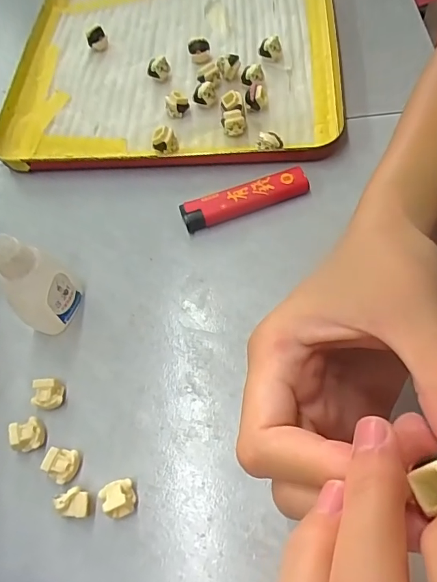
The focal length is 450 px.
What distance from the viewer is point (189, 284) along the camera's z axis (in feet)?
0.862

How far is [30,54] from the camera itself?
0.355 meters

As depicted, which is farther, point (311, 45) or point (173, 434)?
point (311, 45)

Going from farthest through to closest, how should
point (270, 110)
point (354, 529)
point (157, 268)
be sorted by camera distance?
point (270, 110), point (157, 268), point (354, 529)

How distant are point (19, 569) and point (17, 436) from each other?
0.183ft

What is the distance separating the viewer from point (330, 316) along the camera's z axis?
0.513 feet

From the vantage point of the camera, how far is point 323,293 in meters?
0.165

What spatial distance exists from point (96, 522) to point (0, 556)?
4.3 centimetres

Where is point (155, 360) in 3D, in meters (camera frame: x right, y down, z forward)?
(-0.034, 0.037, 0.242)

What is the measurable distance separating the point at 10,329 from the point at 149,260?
87 millimetres

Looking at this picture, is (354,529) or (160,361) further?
(160,361)

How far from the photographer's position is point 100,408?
231mm

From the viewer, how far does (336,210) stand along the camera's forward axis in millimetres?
276

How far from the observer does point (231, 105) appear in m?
0.307

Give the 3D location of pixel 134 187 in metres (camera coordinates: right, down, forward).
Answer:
(-0.055, -0.068, 0.297)

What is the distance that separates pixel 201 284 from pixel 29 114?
19.3 centimetres

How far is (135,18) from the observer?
1.243 feet

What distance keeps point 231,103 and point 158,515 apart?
0.253m

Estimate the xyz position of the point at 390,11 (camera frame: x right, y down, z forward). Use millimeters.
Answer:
(140, -228, 370)

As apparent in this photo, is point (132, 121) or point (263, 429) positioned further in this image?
point (132, 121)

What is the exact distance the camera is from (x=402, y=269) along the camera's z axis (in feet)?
0.504

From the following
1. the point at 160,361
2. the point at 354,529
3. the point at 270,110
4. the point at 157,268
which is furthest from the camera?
the point at 270,110

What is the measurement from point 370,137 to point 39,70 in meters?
0.254
